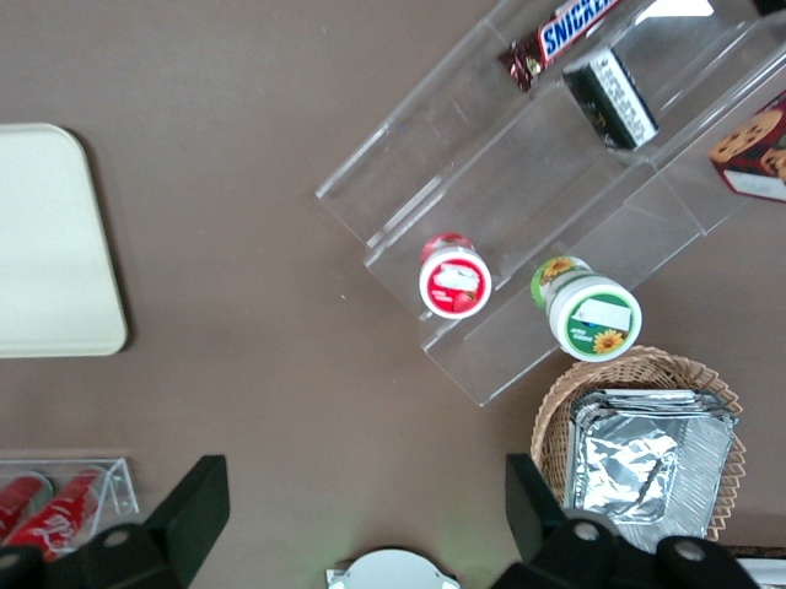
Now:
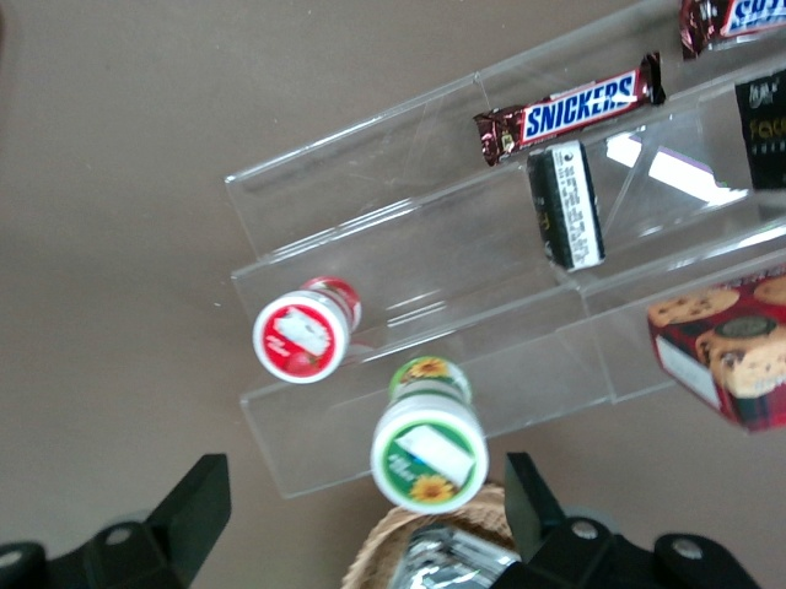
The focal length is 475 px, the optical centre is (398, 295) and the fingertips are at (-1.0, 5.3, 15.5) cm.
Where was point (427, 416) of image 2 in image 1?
[587, 292]
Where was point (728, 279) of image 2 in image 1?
[767, 101]
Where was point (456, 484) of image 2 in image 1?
[623, 330]
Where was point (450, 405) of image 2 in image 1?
[597, 279]
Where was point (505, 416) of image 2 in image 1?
[624, 279]
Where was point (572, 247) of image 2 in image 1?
[631, 130]
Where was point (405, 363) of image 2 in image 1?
[536, 271]
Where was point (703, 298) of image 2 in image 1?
[752, 126]
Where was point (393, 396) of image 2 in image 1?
[545, 295]
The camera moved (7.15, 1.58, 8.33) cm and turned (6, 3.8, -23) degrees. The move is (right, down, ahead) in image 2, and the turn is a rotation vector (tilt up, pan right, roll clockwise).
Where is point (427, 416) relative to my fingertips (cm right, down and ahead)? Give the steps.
Same point in image 1: (587, 292)
Lens distortion: small
With the camera's turn undone = (587, 292) rotated by (-6, -3.8, 23) degrees = (531, 407)
Shift in x = 531 - 427 = 104 px
Pixels from centre = 531 - 398 = 133 px
Depth = (focal length · move right - pixels from centre · move ahead) / shift = (475 · 7.15 - 133 · 8.33) / 104 = (3396.25 - 1107.89) / 104 = 2288.36 / 104 = 22.0 cm
Right of the camera = (x - centre x) · depth / focal length = (427 - 398) · 22.0 / 475 = 1.3 cm
Down from the camera = (y - centre y) · depth / focal length = (416 - 295) · 22.0 / 475 = 5.6 cm
From the fingertips = (right, down, depth) - fingertips = (1.3, 5.6, 22.0) - (-1.0, 5.3, 15.5) = (2.3, 0.3, 6.5) cm
Between the fingers? no
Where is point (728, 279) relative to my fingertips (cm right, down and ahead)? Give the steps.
Same point in image 1: (767, 101)
Lens distortion: small
With the camera's turn undone = (767, 101) rotated by (-6, -3.8, 23) degrees = (746, 304)
Shift in y = 304 - 279 = 25 px
Pixels from centre = 304 - 295 = 9 px
Depth = (focal length · move down - pixels from centre · move ahead) / shift = (475 · 1.58 - 9 · 8.33) / 25 = (750.5 - 74.97) / 25 = 675.53 / 25 = 27.0 cm
Right of the camera ≈ 19.0 cm
Down from the camera ≈ -0.9 cm
From the fingertips = (right, down, depth) - fingertips = (19.0, -0.9, 27.0) - (-1.0, 5.3, 15.5) = (20.0, -6.2, 11.5) cm
Between the fingers? no
